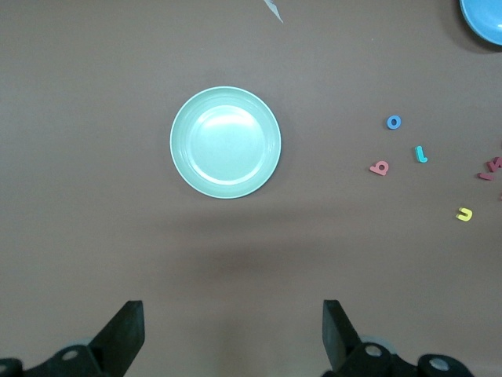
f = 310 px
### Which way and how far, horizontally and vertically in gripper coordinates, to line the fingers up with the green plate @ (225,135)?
42 millimeters left, 131 millimeters up

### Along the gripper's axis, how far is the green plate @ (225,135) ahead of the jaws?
Roughly 408 millimeters

